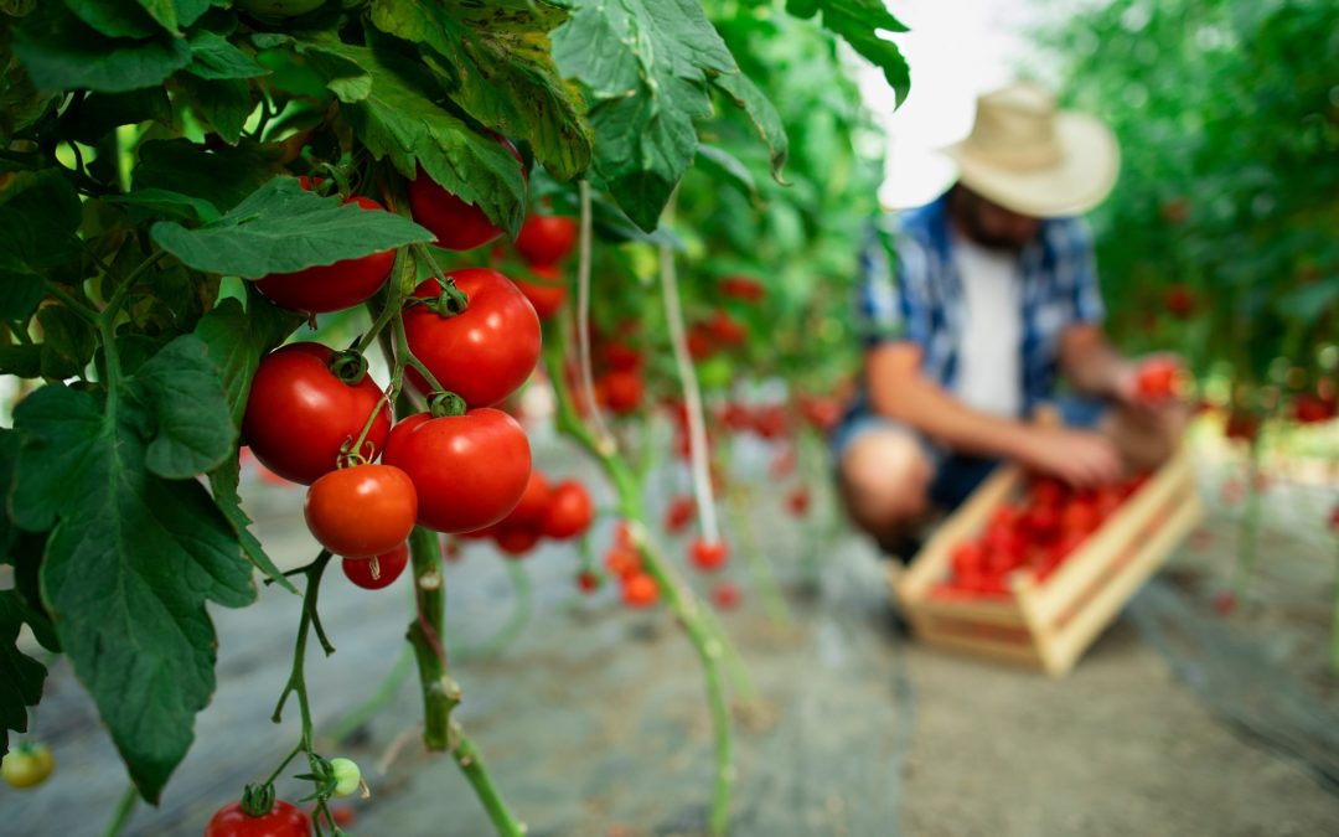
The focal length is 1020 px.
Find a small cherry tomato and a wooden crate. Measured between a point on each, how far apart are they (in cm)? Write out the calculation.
Small cherry tomato: pixel (362, 509), depth ~ 52.7 cm
Wooden crate: pixel (1059, 597), depth ~ 150.6 cm
Gap in the image plane ~ 76.3 cm
Depth gap = 150.6 - 52.7 = 97.9 cm
Straight-line distance = sqrt(gap in the image plane**2 + depth gap**2) = sqrt(76.3**2 + 97.9**2) = 124.1 cm
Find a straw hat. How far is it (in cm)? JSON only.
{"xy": [1037, 154], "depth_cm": 188.0}
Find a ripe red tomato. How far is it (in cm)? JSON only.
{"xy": [310, 413], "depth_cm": 54.0}
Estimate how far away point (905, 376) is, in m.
1.881
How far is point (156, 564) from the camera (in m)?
0.509
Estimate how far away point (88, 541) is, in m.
0.501
